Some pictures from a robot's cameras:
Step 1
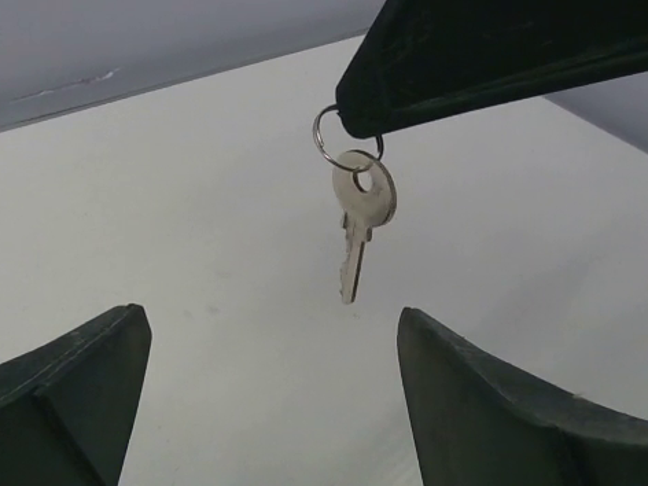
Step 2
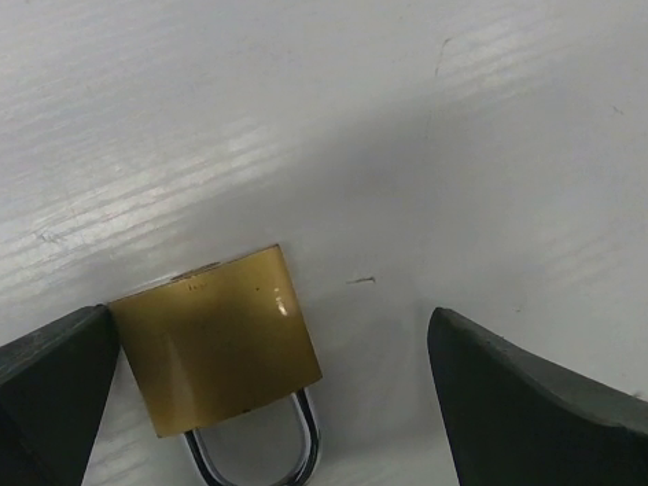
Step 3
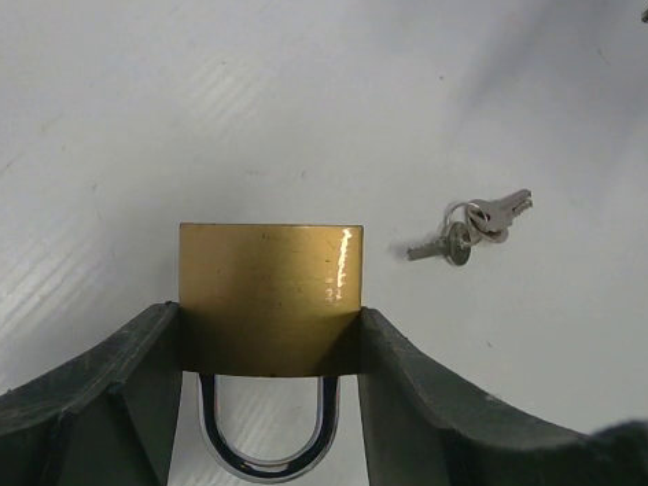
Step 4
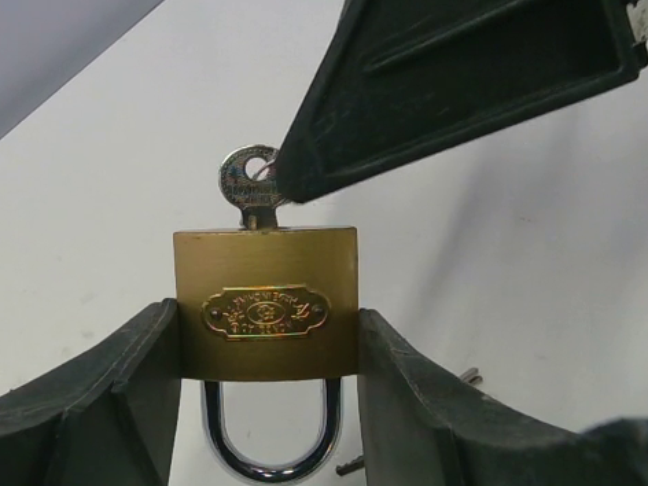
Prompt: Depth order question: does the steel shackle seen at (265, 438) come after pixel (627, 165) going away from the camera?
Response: No.

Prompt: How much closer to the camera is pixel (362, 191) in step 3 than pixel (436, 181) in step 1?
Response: 0.253 metres.

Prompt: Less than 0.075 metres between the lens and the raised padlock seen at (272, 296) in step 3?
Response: No.

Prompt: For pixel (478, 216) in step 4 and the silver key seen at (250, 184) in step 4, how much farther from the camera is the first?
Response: Approximately 0.208 metres.

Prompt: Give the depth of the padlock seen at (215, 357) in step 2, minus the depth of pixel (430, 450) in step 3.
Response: 0.069 metres.

